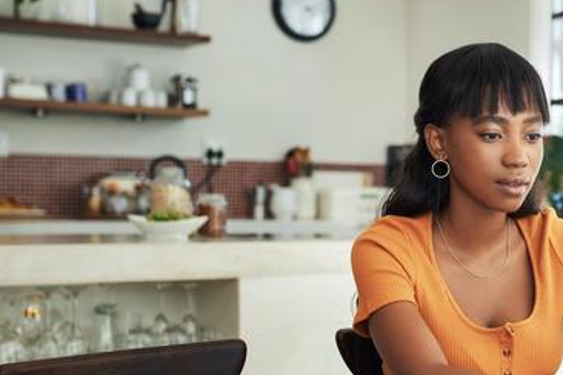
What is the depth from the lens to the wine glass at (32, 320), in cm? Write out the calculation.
Edges: (33, 289), (32, 343)
Physical size across the view ≈ 15.1 cm
Size in pixels = √((33 - 32)² + (343 - 289)²) = 54 px
Focal length ≈ 1010 px
Depth = focal length × physical size / size in pixels = 1010 × 15.1 / 54 = 282.4 cm
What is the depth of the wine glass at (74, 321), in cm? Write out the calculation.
Edges: (72, 286), (74, 355)
Physical size across the view ≈ 19.3 cm
Size in pixels = √((74 - 72)² + (355 - 286)²) = 69 px
Depth = focal length × physical size / size in pixels = 1010 × 19.3 / 69 = 282.5 cm
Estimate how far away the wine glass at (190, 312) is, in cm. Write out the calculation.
Edges: (185, 283), (192, 341)
Physical size across the view ≈ 17.8 cm
Size in pixels = √((192 - 185)² + (341 - 283)²) = 58 px
Depth = focal length × physical size / size in pixels = 1010 × 17.8 / 58 = 310.0 cm
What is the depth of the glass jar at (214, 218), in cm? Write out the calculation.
Edges: (212, 193), (212, 237)
Physical size across the view ≈ 15.0 cm
Size in pixels = 237 - 193 = 44 px
Depth = focal length × physical size / size in pixels = 1010 × 15.0 / 44 = 344.3 cm
